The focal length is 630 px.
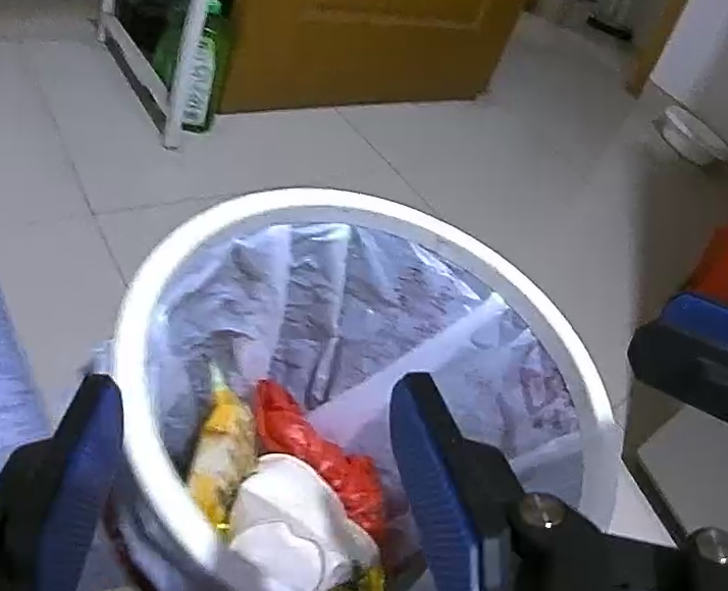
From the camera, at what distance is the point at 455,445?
0.326 feet

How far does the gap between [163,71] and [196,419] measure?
2.744 ft

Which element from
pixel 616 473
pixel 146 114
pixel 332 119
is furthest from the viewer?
pixel 332 119

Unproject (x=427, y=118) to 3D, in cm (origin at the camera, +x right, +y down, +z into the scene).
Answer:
(15.3, -39.9, 139.5)

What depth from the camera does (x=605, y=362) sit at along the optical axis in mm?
1004

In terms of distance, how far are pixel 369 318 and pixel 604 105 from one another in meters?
1.975

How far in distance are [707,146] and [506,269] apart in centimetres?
200.3

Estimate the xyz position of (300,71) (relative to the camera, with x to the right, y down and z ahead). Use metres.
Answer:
(-0.114, -0.424, 1.134)

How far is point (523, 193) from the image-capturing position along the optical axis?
131.0 cm

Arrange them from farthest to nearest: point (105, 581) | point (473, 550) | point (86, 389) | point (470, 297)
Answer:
point (470, 297), point (105, 581), point (86, 389), point (473, 550)

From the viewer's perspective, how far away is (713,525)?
0.756m

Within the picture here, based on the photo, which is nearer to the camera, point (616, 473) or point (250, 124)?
point (616, 473)

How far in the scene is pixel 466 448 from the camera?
0.324ft

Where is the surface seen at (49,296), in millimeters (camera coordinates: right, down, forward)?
(-384, 7, 703)

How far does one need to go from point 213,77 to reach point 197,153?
5.15 inches

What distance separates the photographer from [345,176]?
43.63 inches

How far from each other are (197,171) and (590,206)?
910mm

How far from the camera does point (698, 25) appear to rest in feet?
6.578

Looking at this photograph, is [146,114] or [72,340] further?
[146,114]

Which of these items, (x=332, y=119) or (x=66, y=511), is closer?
(x=66, y=511)

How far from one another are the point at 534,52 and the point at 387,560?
2.178 m

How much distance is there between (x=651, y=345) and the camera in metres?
0.159

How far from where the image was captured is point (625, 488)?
0.825 m
